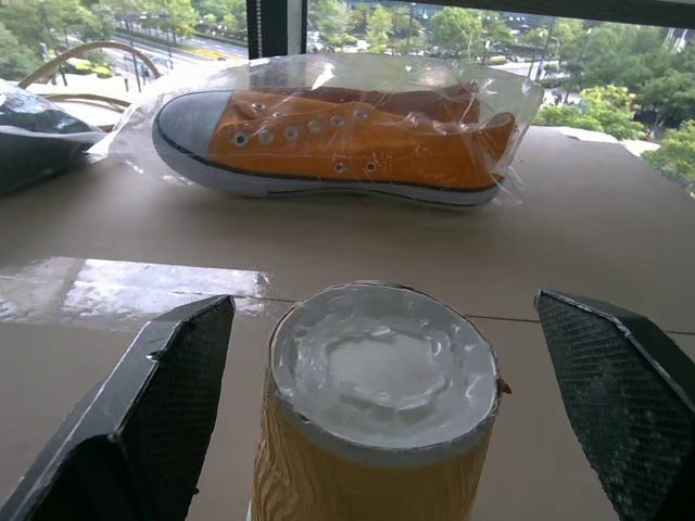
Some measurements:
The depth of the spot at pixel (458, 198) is 12.6 in.
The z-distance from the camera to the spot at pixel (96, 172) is 13.9 in.
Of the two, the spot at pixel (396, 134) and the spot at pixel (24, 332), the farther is the spot at pixel (396, 134).
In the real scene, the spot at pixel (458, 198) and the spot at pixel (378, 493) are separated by 10.7 in, point to point.
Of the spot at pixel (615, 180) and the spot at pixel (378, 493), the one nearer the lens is the spot at pixel (378, 493).
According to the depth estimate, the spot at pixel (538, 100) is 11.5 in from the camera.
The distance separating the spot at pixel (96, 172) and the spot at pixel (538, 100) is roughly 13.6 in.
